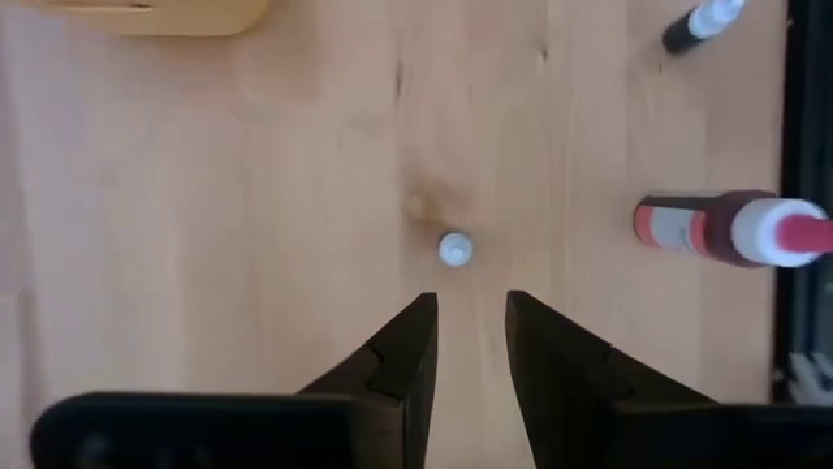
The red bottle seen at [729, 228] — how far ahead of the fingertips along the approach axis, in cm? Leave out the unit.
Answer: 7.4
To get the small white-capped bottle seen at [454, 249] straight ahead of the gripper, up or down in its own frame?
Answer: down
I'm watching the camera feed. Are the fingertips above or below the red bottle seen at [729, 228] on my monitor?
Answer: below
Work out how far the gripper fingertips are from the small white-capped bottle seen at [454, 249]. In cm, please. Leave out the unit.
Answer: 12.3
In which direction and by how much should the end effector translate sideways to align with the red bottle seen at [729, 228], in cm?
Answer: right 12.3
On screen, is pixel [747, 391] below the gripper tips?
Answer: yes
